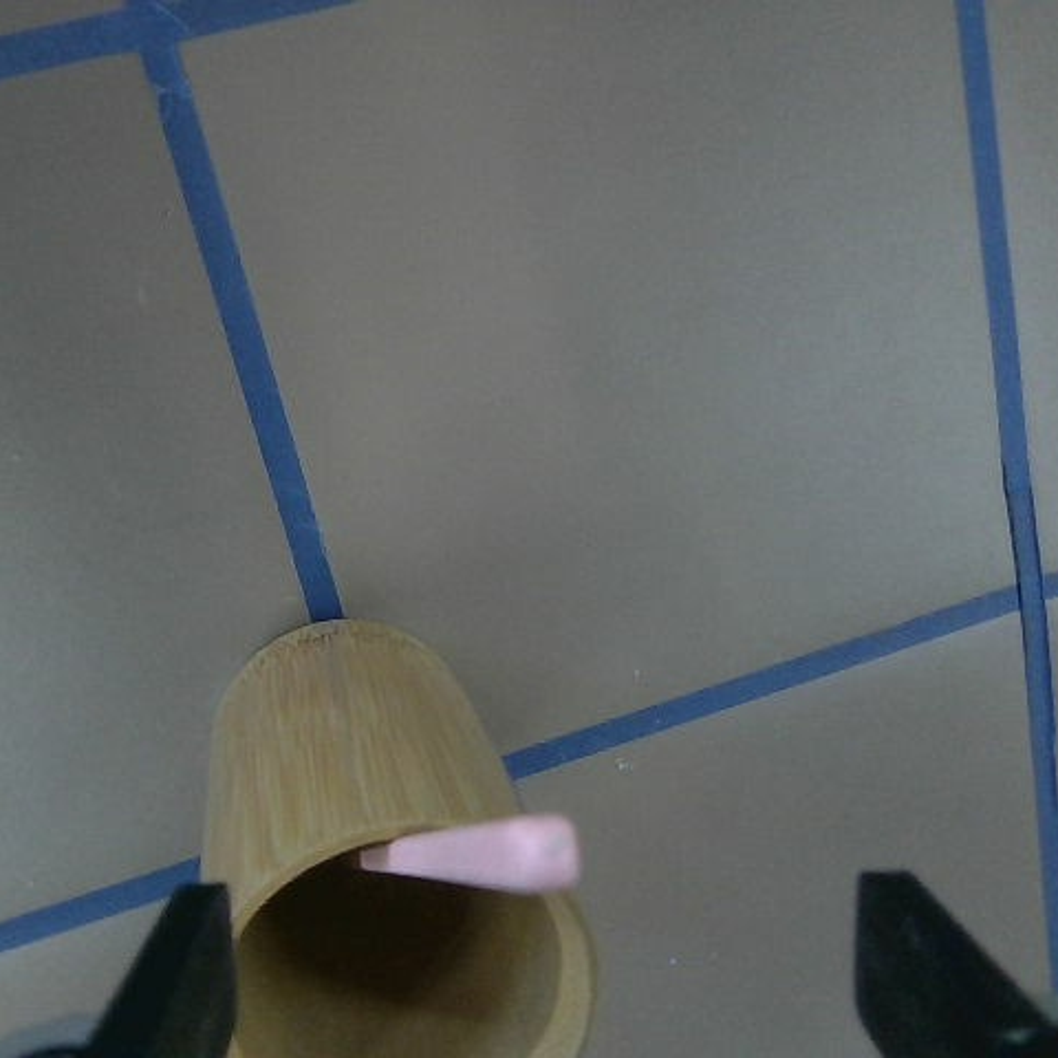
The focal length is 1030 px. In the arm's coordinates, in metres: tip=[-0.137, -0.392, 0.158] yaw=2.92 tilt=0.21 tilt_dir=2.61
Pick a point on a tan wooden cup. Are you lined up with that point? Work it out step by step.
Tan wooden cup: pixel (351, 743)
Where the gripper would land: (499, 826)
Error right in the image: about -0.022 m
Error up in the image: about -0.002 m
Image right, in the arm's axes = (cos(yaw), sin(yaw)) = (cos(2.92), sin(2.92)) = (-0.976, 0.220)
Image up, in the arm's axes = (-sin(yaw), cos(yaw)) = (-0.220, -0.976)
Move = error right * image right + error up * image up = -0.022 * (-0.976, 0.220) + (-0.002) * (-0.220, -0.976) = (0.022, -0.003) m
Target = tip + move = (-0.137, -0.392) + (0.022, -0.003) = (-0.115, -0.395) m
Length of the move = sqrt(0.022^2 + (-0.003)^2) = 0.022 m
Lined up (within 0.02 m)? 0.022 >= 0.02, so no
